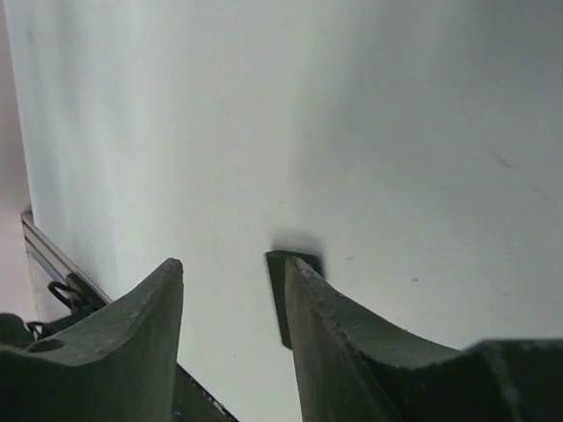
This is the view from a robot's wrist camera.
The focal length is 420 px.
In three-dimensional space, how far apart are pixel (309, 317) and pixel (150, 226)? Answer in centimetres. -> 29.3 cm
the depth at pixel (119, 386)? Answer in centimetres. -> 5.9 cm
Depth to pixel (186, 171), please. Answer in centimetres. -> 30.6 cm
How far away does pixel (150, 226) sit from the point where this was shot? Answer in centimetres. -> 36.0 cm
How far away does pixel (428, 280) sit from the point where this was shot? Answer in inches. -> 7.7 in
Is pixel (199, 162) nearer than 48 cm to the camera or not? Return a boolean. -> true
